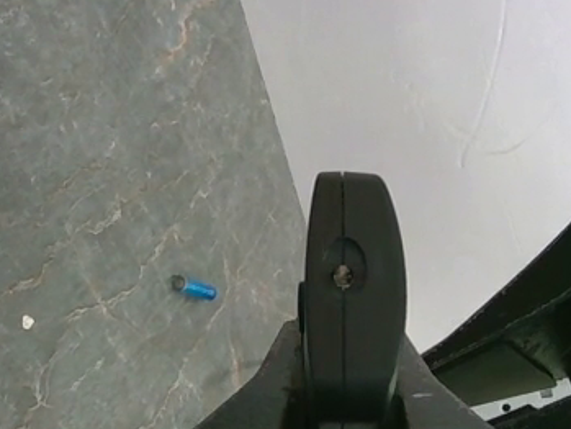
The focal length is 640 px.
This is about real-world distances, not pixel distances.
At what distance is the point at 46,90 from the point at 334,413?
0.315m

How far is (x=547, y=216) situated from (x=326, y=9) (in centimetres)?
34.3

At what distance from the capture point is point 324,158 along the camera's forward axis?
75.6 centimetres

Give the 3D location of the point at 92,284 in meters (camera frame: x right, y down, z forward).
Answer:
(-0.101, 0.037, 0.350)

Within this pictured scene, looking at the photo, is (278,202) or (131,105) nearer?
(131,105)

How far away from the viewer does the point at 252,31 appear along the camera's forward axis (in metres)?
0.743

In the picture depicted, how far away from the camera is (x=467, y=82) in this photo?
2.312 feet

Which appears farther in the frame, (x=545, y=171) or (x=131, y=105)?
(x=545, y=171)

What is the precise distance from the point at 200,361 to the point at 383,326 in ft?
1.199

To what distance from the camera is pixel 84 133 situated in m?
0.378

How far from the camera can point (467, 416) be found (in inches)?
3.43

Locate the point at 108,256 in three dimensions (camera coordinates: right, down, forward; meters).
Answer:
(-0.097, 0.024, 0.369)

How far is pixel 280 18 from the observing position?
0.735 meters

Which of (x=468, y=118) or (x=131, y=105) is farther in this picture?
(x=468, y=118)

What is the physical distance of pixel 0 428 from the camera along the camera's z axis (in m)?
0.269

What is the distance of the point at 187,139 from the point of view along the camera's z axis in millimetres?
501

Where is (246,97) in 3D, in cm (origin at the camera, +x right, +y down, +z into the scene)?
(-3.7, -11.5, 65.3)

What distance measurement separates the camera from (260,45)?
74.3cm

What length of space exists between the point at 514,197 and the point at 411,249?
0.135m

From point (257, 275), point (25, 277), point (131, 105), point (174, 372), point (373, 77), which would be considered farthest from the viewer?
point (373, 77)

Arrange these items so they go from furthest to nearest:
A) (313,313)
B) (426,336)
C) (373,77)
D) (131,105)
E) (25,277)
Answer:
(426,336)
(373,77)
(131,105)
(25,277)
(313,313)

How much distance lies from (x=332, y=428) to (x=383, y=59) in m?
0.672

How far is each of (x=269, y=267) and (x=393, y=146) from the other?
235 millimetres
